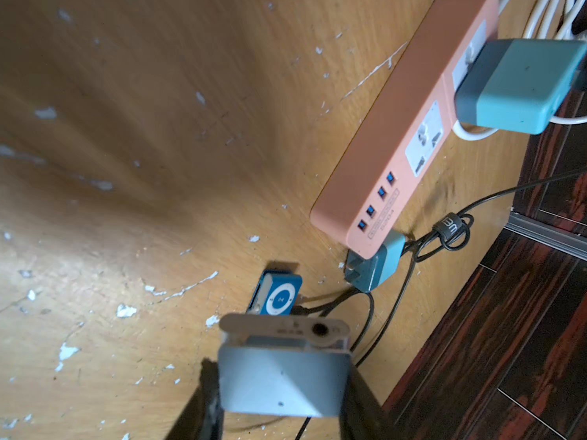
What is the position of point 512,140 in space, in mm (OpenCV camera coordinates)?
(316, -109, 409)

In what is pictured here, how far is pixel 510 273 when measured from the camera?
2.241 feet

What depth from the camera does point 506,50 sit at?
16.3 centimetres

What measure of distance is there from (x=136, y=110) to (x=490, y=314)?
0.811 meters

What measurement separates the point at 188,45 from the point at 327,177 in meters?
0.103

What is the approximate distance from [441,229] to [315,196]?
0.179 meters

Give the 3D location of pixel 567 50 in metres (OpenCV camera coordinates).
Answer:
(0.142, -0.083, 0.149)

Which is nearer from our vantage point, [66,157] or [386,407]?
[66,157]

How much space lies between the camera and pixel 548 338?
1.969 feet

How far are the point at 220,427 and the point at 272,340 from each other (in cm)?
3.8

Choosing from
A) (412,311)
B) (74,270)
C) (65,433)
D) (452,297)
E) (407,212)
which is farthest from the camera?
(452,297)

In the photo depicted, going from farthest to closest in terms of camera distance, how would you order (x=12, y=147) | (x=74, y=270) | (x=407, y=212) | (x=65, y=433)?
(x=407, y=212)
(x=65, y=433)
(x=74, y=270)
(x=12, y=147)

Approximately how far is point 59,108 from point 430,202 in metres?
0.316

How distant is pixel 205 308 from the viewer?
14.7 centimetres

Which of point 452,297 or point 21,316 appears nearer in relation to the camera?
point 21,316

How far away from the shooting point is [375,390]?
0.513 m

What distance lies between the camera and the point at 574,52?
147mm

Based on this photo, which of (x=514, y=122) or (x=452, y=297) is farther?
(x=452, y=297)

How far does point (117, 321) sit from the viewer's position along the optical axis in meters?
0.115

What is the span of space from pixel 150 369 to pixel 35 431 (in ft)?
0.160

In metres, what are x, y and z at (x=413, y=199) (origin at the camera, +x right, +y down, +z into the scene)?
(0.118, -0.018, 0.271)

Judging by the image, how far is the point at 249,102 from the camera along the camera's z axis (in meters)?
0.116

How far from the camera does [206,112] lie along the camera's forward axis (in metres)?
0.106
